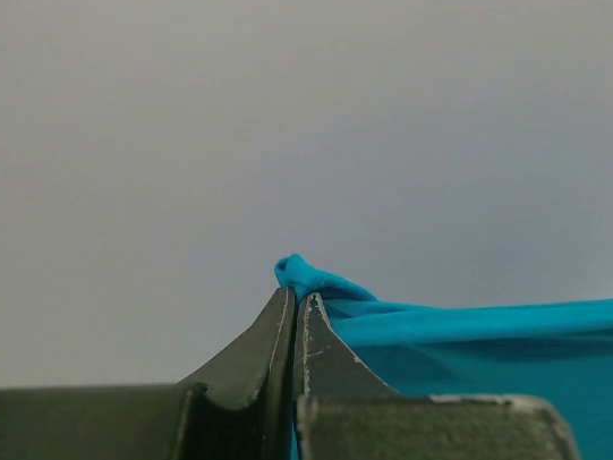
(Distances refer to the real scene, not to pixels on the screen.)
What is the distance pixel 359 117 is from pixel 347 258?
0.13 m

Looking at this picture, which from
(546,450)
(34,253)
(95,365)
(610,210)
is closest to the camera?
(546,450)

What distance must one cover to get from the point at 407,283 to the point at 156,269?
24.3cm

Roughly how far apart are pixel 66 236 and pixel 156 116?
0.387 feet

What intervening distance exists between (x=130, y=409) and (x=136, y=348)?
409 mm

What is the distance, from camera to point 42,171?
1.072ft

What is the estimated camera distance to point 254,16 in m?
0.32

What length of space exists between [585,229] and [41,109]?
0.54 metres

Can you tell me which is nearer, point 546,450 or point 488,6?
point 546,450

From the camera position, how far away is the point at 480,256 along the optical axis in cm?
46.3

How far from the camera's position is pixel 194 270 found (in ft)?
1.27

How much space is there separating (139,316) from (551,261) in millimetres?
441

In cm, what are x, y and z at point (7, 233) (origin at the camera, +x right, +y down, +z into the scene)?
(-22.4, 0.3, 33.6)

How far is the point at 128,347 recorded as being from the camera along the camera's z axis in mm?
402

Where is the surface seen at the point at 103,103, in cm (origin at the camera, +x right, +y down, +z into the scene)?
(-14.5, -9.1, 32.0)

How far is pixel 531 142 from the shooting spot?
41.6cm

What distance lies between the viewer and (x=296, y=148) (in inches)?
14.28

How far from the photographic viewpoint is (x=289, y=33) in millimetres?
329

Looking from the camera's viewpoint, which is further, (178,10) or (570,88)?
(570,88)

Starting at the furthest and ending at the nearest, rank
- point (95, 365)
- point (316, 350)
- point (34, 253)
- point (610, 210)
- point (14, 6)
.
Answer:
point (610, 210) > point (95, 365) > point (34, 253) > point (14, 6) > point (316, 350)

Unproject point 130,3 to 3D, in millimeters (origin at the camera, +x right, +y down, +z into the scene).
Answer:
(-119, -154, 301)

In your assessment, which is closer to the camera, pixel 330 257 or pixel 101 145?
pixel 101 145

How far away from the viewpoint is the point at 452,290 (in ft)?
1.55
